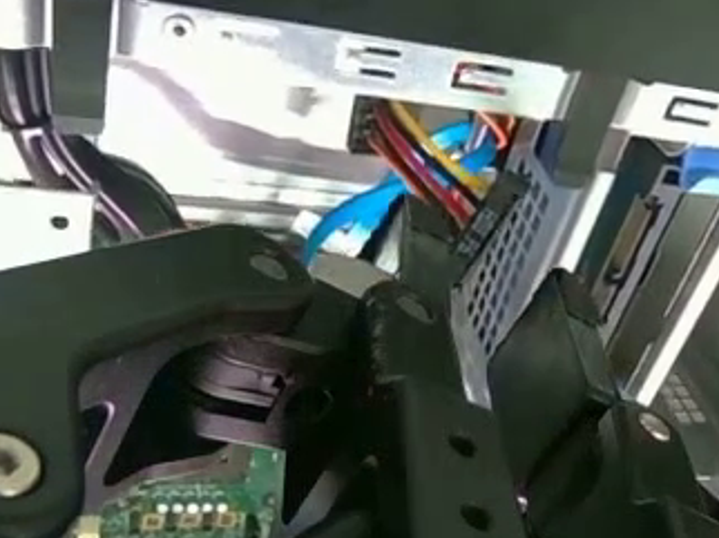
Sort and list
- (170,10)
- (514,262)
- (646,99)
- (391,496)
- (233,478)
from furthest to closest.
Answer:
(233,478)
(514,262)
(646,99)
(170,10)
(391,496)

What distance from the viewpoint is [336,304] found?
0.124m

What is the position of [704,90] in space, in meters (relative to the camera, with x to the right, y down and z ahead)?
(0.068, -0.035, 0.173)

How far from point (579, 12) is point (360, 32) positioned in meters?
0.040

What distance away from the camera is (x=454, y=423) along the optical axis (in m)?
0.095

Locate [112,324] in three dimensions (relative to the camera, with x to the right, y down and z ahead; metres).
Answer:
(-0.025, 0.006, 0.092)

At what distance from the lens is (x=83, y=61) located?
6.00 inches

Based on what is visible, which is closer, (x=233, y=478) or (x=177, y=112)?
(x=177, y=112)

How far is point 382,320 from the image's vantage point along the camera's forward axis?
0.387 ft

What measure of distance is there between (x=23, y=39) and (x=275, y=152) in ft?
0.706

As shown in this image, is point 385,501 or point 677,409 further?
point 677,409

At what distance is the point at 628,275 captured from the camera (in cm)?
22.5

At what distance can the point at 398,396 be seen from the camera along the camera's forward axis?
0.097 m

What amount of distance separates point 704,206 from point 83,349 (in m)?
0.173

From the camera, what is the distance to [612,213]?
0.224 m

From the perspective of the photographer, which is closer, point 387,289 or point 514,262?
point 387,289

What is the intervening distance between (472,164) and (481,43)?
0.096m

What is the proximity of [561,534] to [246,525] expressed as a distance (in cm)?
37.5

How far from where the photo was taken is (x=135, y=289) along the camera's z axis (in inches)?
3.93

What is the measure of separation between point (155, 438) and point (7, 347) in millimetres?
29

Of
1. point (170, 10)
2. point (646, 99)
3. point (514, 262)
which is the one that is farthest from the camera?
point (514, 262)

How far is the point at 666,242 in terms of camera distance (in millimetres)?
221

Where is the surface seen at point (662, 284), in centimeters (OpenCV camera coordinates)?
(8.0, 0.4, 23.0)
